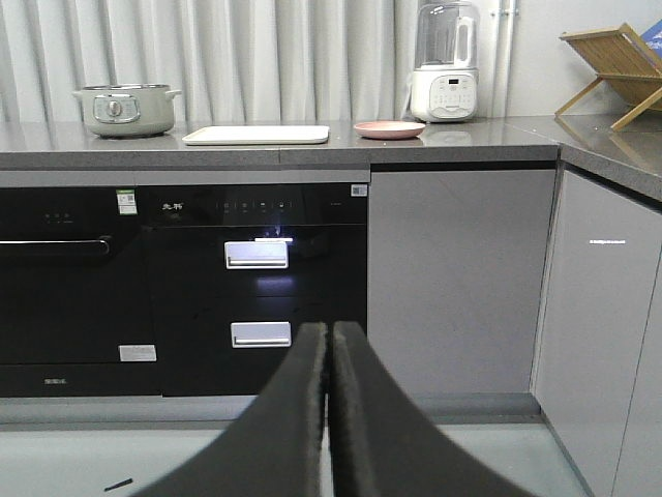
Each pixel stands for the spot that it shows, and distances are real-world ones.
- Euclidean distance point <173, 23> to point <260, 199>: 0.87 m
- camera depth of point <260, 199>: 1.30 m
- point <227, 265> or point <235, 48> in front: point <227, 265>
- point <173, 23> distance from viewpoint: 1.77 m
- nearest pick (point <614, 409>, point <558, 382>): point <614, 409>
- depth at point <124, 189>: 1.30 m
